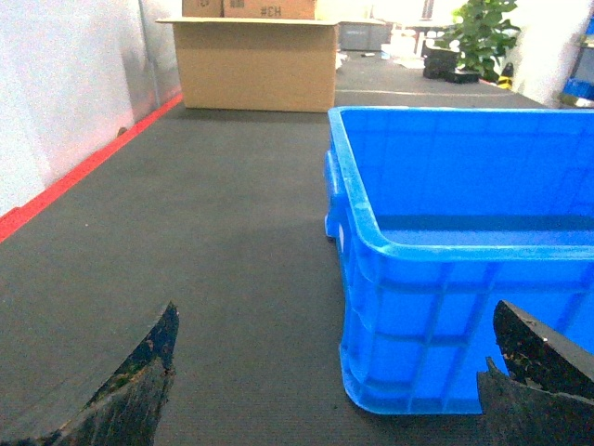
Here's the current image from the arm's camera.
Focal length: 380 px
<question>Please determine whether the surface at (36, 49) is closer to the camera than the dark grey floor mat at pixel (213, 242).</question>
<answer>No</answer>
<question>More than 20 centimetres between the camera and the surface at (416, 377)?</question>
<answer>Yes</answer>
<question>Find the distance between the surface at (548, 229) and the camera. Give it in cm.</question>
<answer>53.9 centimetres</answer>
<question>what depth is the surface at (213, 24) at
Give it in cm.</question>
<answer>97.4 centimetres</answer>
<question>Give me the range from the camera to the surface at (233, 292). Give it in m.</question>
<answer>0.427 metres</answer>
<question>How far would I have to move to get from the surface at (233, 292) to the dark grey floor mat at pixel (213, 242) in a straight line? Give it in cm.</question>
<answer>11.3 centimetres</answer>
